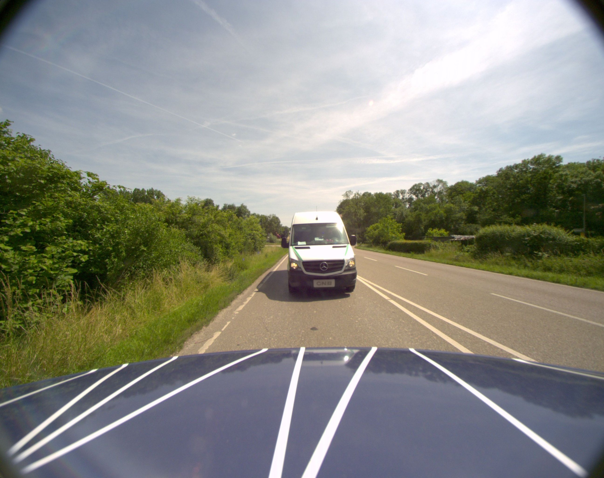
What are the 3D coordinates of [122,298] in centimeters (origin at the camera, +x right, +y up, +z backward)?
(-415, -130, -488)

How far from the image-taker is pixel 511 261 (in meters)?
11.3

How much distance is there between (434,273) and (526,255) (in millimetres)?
5851

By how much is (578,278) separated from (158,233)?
14667 millimetres

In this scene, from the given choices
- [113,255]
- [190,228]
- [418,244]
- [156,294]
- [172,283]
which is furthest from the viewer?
[418,244]

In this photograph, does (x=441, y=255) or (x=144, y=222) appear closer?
(x=144, y=222)

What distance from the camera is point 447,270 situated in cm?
1101

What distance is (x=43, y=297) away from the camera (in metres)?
4.29

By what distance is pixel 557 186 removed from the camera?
3927 cm

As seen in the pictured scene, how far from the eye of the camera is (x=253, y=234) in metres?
22.7

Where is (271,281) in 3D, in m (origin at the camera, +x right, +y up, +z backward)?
(-1.31, -1.64, -8.71)

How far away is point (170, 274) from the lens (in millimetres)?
7572

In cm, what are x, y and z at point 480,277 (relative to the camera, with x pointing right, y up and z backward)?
(763, -155, -913)

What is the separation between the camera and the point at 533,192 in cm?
4340

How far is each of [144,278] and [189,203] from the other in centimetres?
643

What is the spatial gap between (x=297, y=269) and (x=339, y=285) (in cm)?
126

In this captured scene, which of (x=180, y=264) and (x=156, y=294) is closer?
(x=156, y=294)

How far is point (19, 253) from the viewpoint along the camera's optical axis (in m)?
3.57

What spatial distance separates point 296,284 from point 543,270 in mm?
11463

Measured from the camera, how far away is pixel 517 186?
47.0 meters

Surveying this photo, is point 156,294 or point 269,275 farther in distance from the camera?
point 269,275

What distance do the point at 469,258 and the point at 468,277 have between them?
652 centimetres

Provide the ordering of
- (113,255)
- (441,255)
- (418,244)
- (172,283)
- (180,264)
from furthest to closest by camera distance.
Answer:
(418,244)
(441,255)
(180,264)
(172,283)
(113,255)
